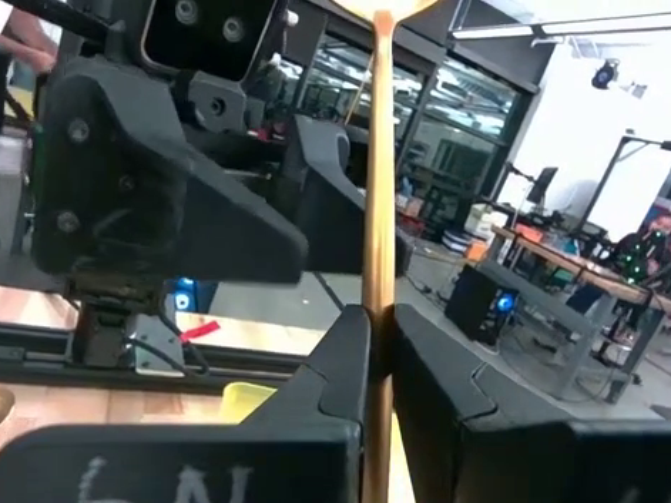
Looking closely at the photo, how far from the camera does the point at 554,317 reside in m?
3.162

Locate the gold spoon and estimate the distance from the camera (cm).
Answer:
(376, 211), 10.6 cm

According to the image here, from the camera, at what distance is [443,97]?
5316 mm

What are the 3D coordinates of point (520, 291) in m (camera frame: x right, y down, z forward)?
(1.365, 0.293, 3.384)

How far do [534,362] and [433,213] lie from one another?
2561 mm

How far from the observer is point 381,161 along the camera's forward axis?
4.33 inches

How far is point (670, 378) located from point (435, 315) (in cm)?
224.9

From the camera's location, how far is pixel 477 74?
5264mm

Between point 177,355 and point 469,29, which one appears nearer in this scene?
point 177,355

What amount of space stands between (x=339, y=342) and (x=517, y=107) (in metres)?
5.896

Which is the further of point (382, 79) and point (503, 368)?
point (503, 368)

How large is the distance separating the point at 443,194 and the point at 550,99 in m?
1.573

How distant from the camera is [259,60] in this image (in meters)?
0.183

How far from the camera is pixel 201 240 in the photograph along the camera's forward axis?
0.114m

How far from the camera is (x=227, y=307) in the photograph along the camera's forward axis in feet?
9.009

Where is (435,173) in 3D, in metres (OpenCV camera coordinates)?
(1.187, -0.932, 5.485)

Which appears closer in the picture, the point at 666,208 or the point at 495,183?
the point at 666,208

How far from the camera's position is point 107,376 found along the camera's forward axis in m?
0.468
